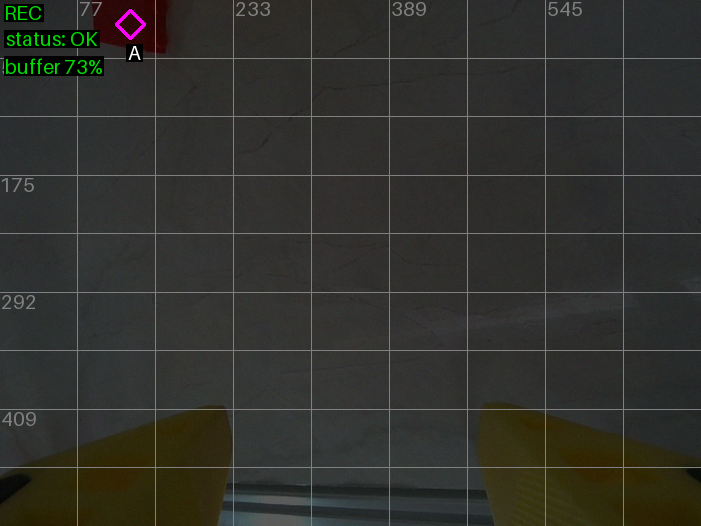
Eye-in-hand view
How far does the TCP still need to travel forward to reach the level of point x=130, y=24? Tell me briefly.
7.7 inches in the pointing direction.
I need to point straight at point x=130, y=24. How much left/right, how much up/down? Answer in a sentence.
Shift 4.7 inches left and 3.4 inches up.
